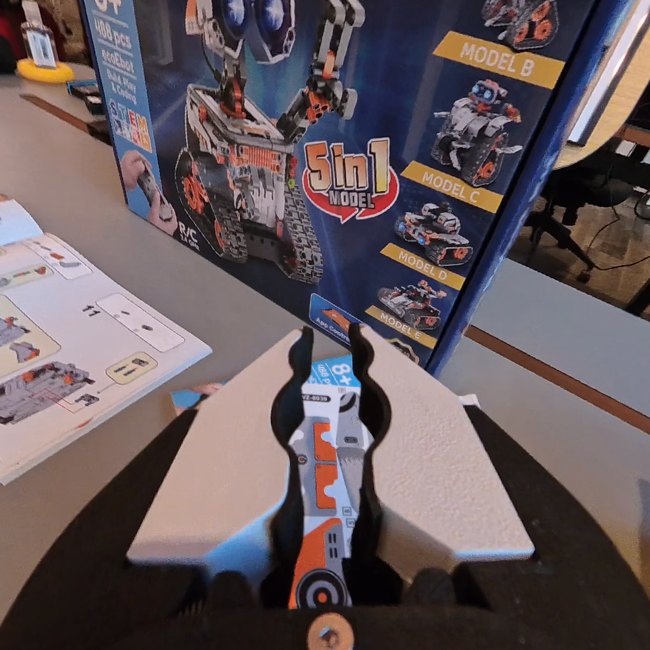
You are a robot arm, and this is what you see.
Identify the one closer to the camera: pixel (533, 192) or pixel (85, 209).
pixel (533, 192)

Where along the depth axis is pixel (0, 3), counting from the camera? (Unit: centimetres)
approx. 292.2 cm

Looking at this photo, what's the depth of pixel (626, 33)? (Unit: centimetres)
approx. 24.2 cm

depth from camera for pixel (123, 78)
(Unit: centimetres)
approx. 30.1 cm

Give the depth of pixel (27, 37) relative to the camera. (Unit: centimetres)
approx. 61.0 cm

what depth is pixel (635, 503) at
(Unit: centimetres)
approx. 21.8 cm

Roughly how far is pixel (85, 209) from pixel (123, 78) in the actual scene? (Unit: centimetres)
approx. 12.4 cm

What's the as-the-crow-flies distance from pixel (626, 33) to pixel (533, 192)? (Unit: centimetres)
approx. 14.6 cm

